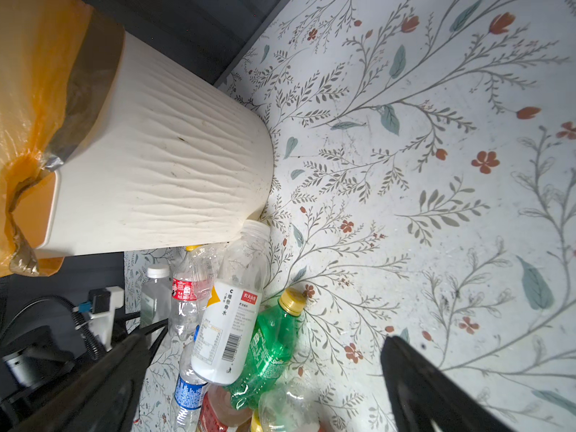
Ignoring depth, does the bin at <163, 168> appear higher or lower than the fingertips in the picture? In the picture, the bin at <163, 168> appears higher than the fingertips.
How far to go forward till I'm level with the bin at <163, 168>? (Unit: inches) About 6.5 inches, forward only.
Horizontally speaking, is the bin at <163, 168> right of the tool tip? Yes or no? No
